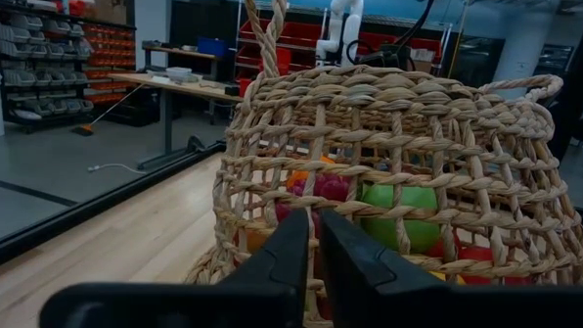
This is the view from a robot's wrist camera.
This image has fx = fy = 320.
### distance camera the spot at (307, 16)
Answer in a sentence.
The z-distance from the camera to the spot at (307, 16) is 4.511 m.

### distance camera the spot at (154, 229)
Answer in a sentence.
The z-distance from the camera to the spot at (154, 229) is 0.449 m.

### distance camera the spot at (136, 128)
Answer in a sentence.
The z-distance from the camera to the spot at (136, 128) is 4.059 m.

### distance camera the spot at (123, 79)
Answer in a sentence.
The z-distance from the camera to the spot at (123, 79) is 2.704 m.

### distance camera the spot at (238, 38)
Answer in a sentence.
The z-distance from the camera to the spot at (238, 38) is 4.487 m.

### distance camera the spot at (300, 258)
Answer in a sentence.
The z-distance from the camera to the spot at (300, 258) is 0.070 m.

